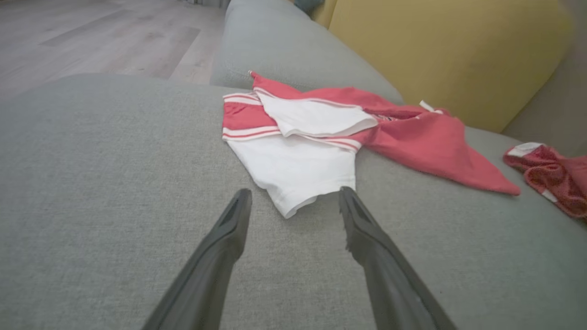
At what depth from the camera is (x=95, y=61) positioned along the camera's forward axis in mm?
1100

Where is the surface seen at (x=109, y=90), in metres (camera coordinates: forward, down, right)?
(0.284, -0.112, -0.242)

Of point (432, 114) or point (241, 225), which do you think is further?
point (432, 114)

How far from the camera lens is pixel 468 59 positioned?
0.550 meters

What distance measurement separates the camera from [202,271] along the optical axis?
6.4cm

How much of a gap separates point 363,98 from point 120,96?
34.7cm

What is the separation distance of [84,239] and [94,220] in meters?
0.015

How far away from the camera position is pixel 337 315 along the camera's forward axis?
0.146m

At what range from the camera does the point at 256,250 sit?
6.41 inches

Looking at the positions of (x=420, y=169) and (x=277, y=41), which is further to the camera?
(x=277, y=41)

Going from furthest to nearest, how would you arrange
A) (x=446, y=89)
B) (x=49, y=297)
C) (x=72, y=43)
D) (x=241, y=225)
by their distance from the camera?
(x=72, y=43) > (x=446, y=89) > (x=49, y=297) > (x=241, y=225)

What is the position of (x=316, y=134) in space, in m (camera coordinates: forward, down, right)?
(0.252, -0.046, 0.025)

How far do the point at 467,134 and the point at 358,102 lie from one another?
0.877 feet

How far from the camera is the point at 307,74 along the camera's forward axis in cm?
57.7

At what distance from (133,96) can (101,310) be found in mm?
262

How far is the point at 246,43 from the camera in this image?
2.105 ft

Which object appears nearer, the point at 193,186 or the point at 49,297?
the point at 49,297

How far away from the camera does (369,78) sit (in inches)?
26.37

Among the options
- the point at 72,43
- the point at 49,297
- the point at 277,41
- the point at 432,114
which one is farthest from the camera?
the point at 72,43

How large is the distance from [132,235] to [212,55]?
1688mm

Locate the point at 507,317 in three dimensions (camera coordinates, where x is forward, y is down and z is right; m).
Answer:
(0.171, 0.116, 0.175)

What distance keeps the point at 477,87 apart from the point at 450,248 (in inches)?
23.28

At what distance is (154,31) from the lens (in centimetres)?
165.0
